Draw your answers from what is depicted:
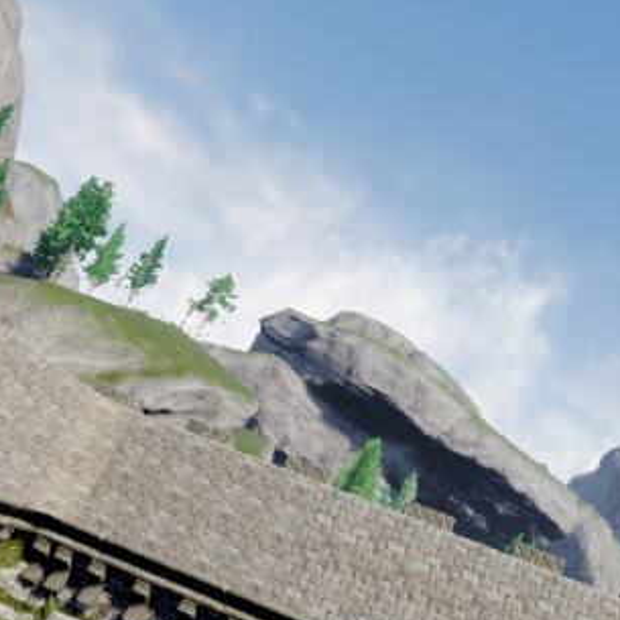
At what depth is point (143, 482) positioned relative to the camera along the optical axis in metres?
13.3

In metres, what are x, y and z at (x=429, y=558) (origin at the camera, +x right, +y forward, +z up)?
(2.31, 11.63, -4.77)

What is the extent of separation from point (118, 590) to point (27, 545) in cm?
210

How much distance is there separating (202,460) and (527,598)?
6.97m

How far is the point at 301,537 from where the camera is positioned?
1224 cm

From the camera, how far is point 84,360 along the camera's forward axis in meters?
52.7

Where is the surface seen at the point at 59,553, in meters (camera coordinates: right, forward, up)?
(-4.84, 13.05, -4.92)

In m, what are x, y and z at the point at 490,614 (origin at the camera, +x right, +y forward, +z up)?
(3.35, 10.96, -5.67)

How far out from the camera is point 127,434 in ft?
45.5

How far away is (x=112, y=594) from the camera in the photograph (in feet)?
42.1

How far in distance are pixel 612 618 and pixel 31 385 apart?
1129cm

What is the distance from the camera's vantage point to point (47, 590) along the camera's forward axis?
1312 centimetres

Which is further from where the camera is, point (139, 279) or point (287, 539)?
point (139, 279)

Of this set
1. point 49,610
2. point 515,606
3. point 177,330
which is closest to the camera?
point 515,606

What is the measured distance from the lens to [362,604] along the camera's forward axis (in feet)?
37.6

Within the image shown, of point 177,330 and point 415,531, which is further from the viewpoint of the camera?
point 177,330

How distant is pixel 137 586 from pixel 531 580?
7.59 meters

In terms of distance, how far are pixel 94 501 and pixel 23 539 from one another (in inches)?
65.7

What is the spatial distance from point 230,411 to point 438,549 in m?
50.6

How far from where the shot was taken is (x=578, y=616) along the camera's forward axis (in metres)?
10.7

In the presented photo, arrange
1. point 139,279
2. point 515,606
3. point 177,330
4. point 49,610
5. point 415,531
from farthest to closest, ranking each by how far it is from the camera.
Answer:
1. point 139,279
2. point 177,330
3. point 49,610
4. point 415,531
5. point 515,606

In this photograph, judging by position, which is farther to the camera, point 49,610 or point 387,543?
point 49,610

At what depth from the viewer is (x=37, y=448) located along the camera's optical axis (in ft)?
41.9
